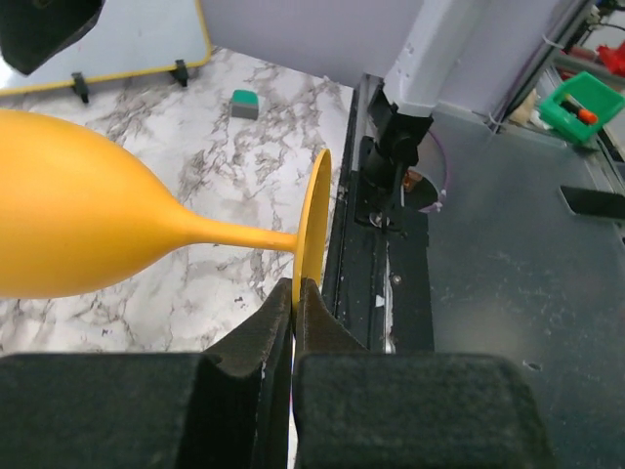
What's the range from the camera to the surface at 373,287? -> 49.2 centimeters
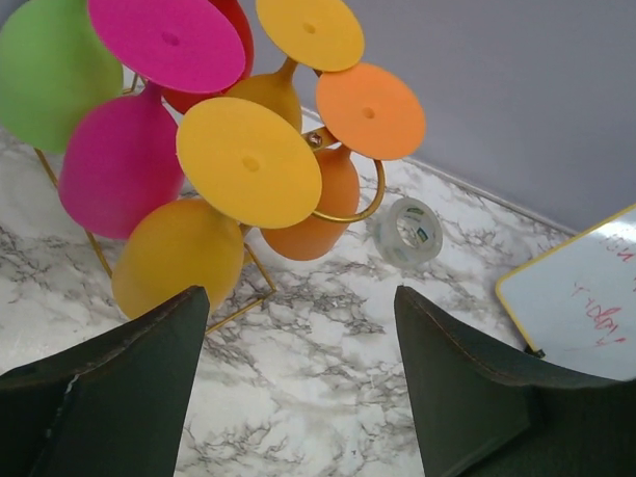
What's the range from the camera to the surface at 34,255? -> 44.3 centimeters
